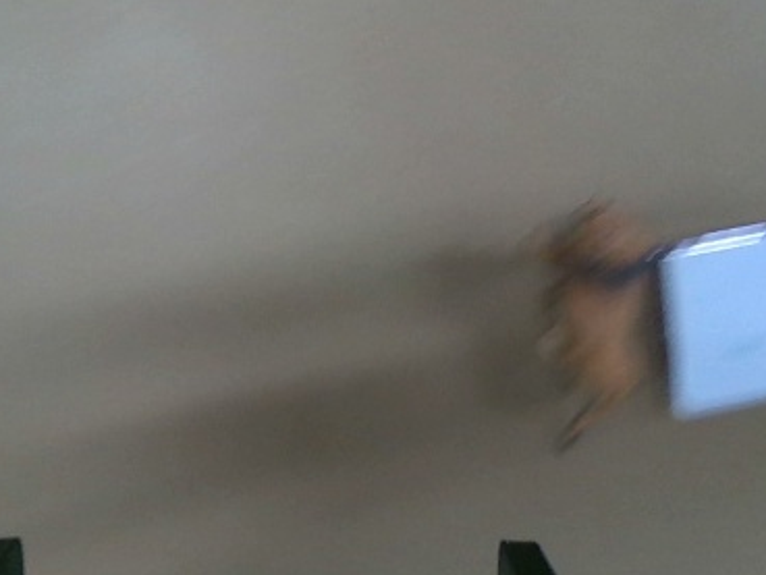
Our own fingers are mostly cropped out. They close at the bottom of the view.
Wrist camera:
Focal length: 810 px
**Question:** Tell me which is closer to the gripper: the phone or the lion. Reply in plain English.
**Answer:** The lion — that one's closer.

